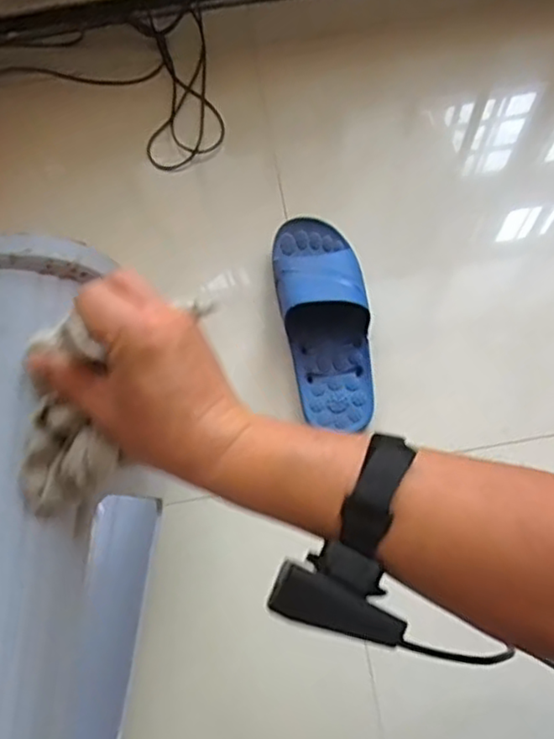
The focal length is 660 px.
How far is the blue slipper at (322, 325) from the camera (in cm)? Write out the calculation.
Edge pixels: (306, 217), (349, 433)
Real size parallel to the image plane ≈ 24.5 cm
Size in the image = √((349 - 306)² + (433 - 217)²) = 220 px
Depth = focal length × real size / size in the image = 660 × 24.5 / 220 = 73.5 cm
